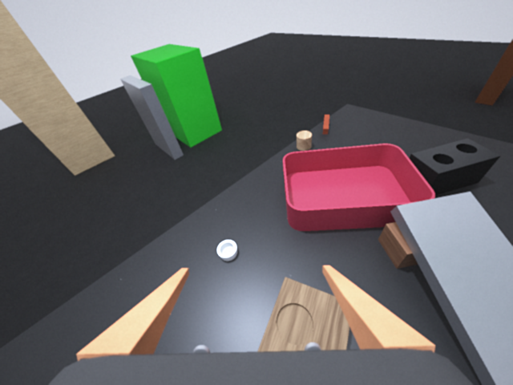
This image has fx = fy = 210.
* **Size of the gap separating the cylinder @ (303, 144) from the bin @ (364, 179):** 82 mm
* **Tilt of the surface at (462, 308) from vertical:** 75 degrees
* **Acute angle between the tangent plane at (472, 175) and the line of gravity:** 0 degrees
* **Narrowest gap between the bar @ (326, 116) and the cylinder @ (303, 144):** 58 mm
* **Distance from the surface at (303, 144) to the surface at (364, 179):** 168 mm
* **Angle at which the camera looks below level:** 45 degrees
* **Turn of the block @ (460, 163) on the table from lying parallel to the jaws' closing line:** 13 degrees
